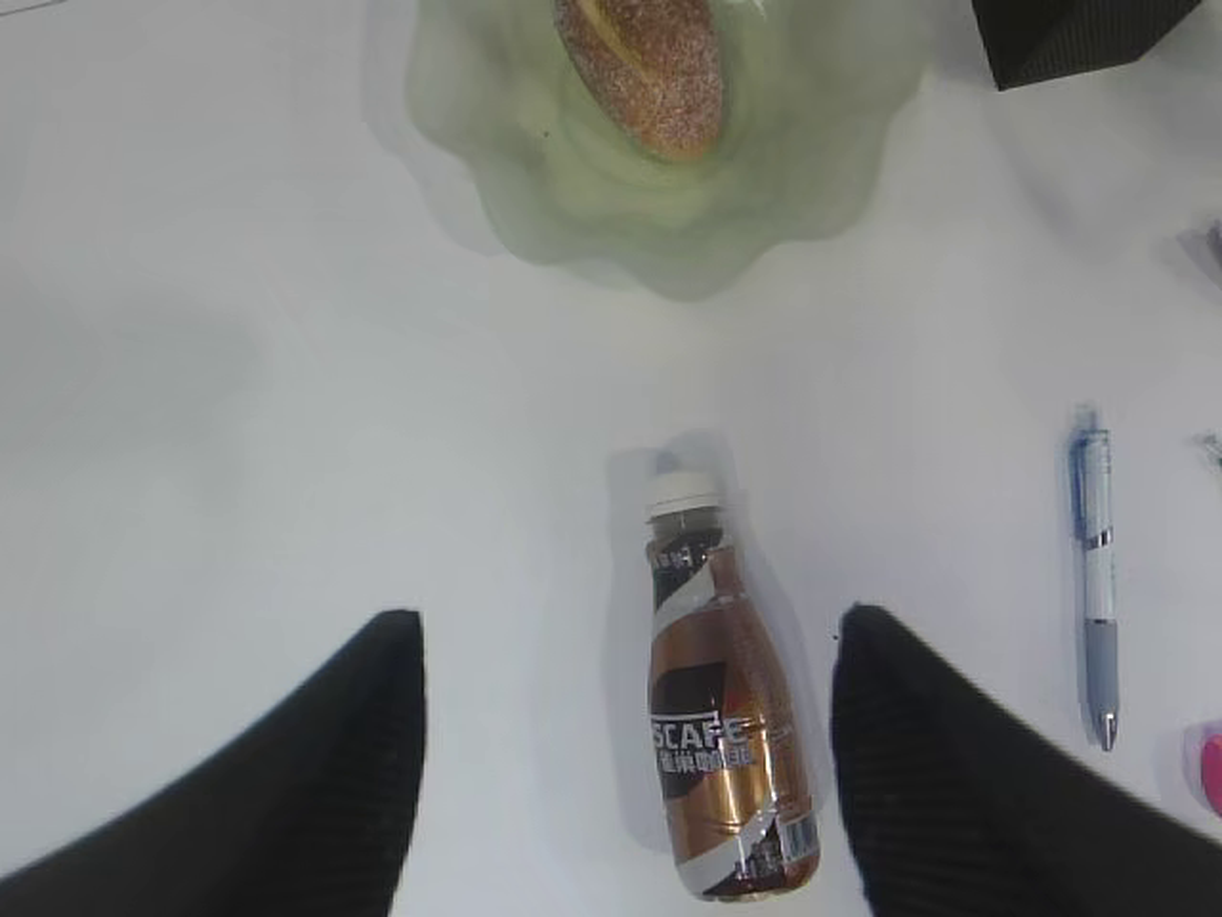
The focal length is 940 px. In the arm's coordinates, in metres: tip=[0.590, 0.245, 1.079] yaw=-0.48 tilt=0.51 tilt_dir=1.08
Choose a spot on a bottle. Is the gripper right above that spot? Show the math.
Bottle: pixel (728, 746)
Where the gripper would land: (611, 596)
Error right in the picture ≈ 0.046 m
Error up in the picture ≈ -0.053 m
Picture right, in the arm's axes = (cos(yaw), sin(yaw)) = (cos(-0.48), sin(-0.48)) = (0.887, -0.462)
Picture up, in the arm's axes = (-sin(yaw), cos(yaw)) = (0.462, 0.887)
Move = error right * picture right + error up * picture up = 0.046 * (0.887, -0.462) + (-0.053) * (0.462, 0.887) = (0.016, -0.068) m
Target = tip + move = (0.590, 0.245) + (0.016, -0.068) = (0.606, 0.177) m
Length of the move = sqrt(0.016^2 + (-0.068)^2) = 0.070 m
Lined up (within 0.02 m)? 0.070 >= 0.02, so no
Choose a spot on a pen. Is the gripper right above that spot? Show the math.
Pen: pixel (1093, 449)
Where the gripper would land: (611, 596)
Error right in the picture ≈ 0.214 m
Error up in the picture ≈ 0.068 m
Picture right, in the arm's axes = (cos(yaw), sin(yaw)) = (cos(-0.48), sin(-0.48)) = (0.887, -0.462)
Picture up, in the arm's axes = (-sin(yaw), cos(yaw)) = (0.462, 0.887)
Move = error right * picture right + error up * picture up = 0.214 * (0.887, -0.462) + 0.068 * (0.462, 0.887) = (0.221, -0.039) m
Target = tip + move = (0.590, 0.245) + (0.221, -0.039) = (0.811, 0.206) m
Length of the move = sqrt(0.221^2 + (-0.039)^2) = 0.224 m
Lined up (within 0.02 m)? 0.224 >= 0.02, so no
